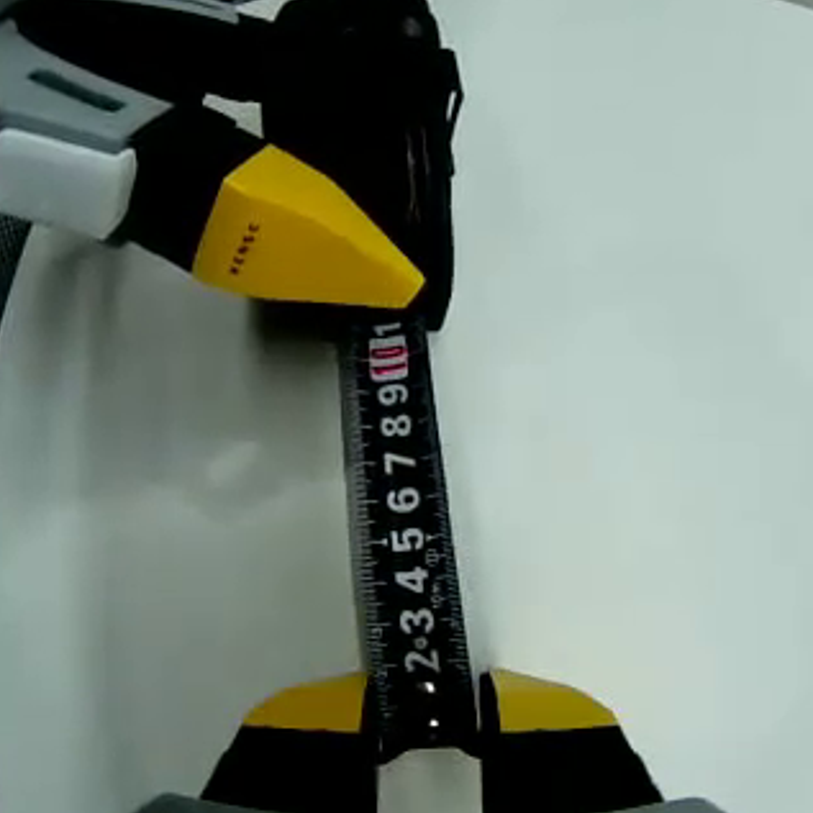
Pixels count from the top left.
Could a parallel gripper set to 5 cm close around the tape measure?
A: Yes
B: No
A
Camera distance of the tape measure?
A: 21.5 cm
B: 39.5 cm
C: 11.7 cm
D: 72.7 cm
C
